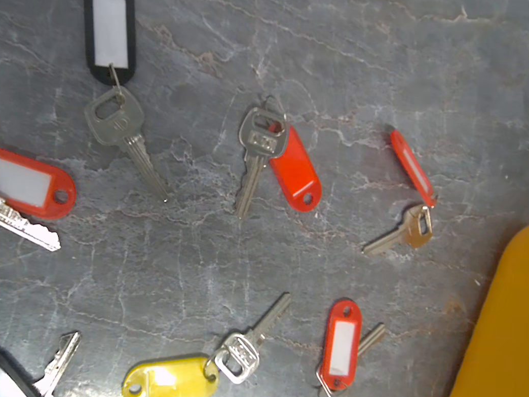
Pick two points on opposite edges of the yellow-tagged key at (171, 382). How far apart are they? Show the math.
Physical span ≈ 4.8 cm
Edges: (122, 391), (216, 375)
Span in pixels = √((216 - 122)² + (391 - 375)²) = 95 px
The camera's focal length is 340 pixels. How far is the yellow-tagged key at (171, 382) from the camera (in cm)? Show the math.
Distance from the camera = focal length · physical span / span in pixels = 340 · 4.8 / 95 = 17.2 cm
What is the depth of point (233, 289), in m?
0.182
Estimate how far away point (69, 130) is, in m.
0.154
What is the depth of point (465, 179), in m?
0.224
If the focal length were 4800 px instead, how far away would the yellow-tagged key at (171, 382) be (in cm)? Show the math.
Distance from the camera = focal length · physical span / span in pixels = 4800 · 4.8 / 95 = 242.5 cm
